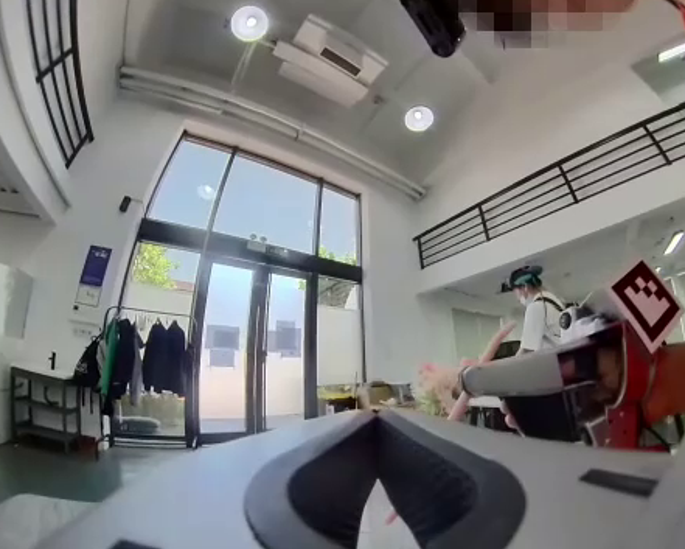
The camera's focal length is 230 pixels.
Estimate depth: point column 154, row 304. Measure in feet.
Approximately 8.4 ft
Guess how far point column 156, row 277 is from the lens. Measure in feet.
Approximately 8.7 ft
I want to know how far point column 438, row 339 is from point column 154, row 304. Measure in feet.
Approximately 17.0 ft
